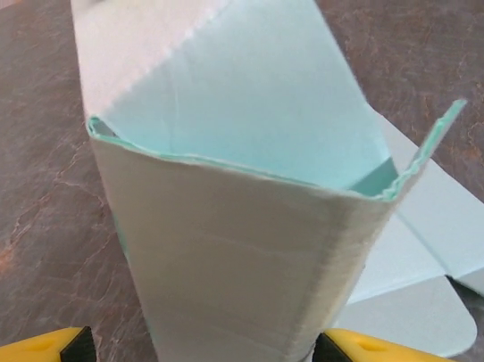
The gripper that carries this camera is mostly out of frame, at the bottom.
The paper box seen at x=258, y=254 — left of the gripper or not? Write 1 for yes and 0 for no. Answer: 0
